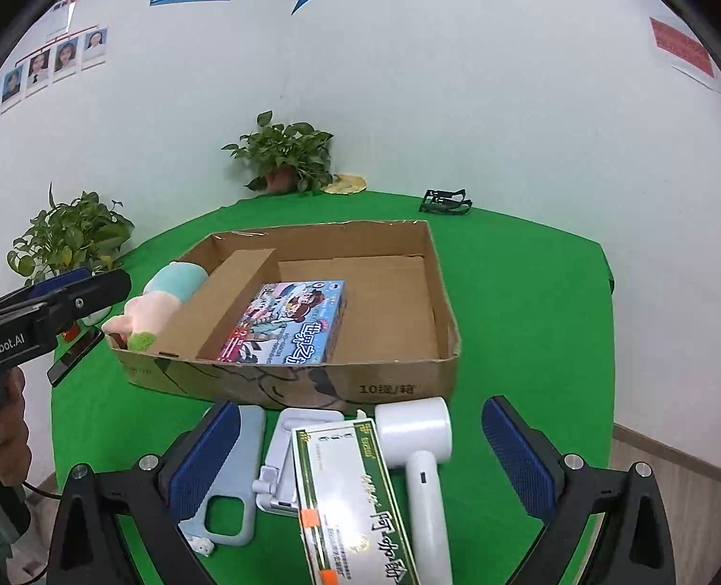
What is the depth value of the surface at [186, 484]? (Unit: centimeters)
5.8 cm.
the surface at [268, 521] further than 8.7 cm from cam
Yes.
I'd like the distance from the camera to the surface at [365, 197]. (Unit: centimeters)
110.3 cm.
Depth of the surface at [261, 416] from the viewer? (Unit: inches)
11.1 in.
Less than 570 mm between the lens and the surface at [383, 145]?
No.
